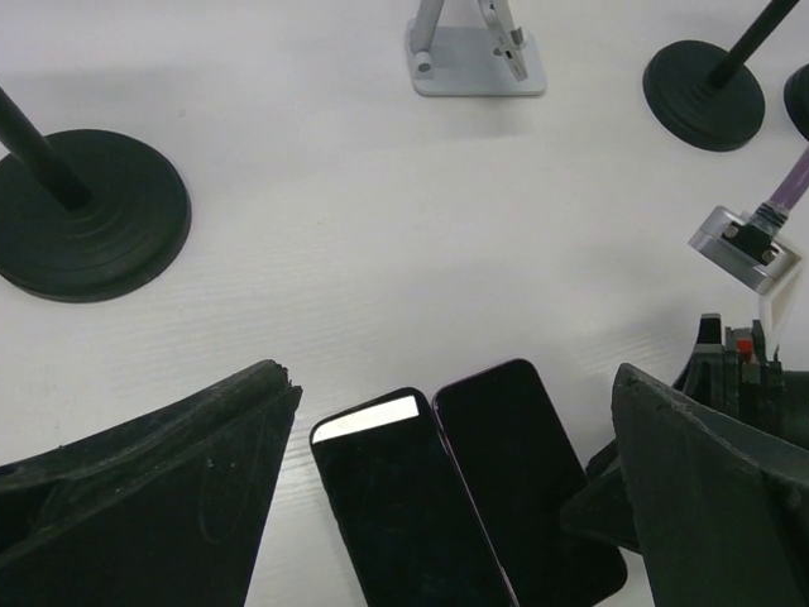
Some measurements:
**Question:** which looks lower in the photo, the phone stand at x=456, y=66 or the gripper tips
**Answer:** the gripper tips

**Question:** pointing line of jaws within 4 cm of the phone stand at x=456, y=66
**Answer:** no

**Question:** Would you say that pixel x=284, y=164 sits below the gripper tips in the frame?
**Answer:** no

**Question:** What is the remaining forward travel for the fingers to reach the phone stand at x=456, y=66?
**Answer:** 13.3 in

